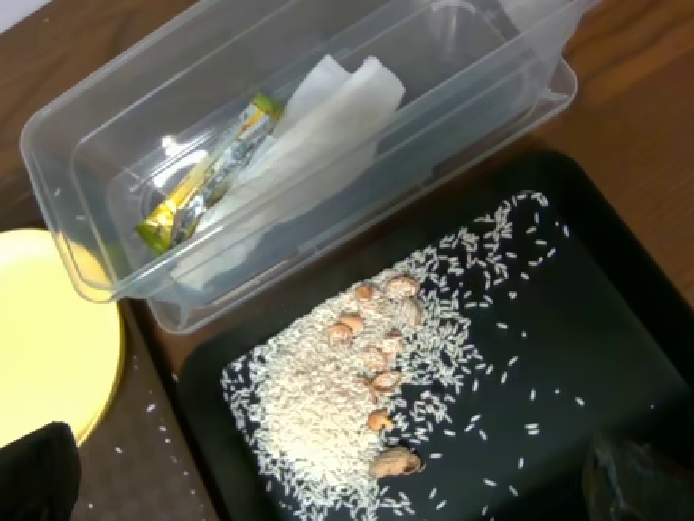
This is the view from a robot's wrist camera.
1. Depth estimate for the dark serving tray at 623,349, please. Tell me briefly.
Depth: 29.7 cm.
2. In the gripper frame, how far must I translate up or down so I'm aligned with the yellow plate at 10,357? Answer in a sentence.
The up/down offset of the yellow plate at 10,357 from the tool axis, in the gripper's frame, is 13.9 cm down.
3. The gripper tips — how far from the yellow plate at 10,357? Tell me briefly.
37.3 cm in a straight line.
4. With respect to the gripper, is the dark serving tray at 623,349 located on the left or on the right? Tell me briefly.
Right, that's it.
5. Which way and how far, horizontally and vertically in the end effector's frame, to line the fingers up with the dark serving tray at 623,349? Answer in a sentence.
The gripper should go 17.3 cm right and 8.7 cm down.
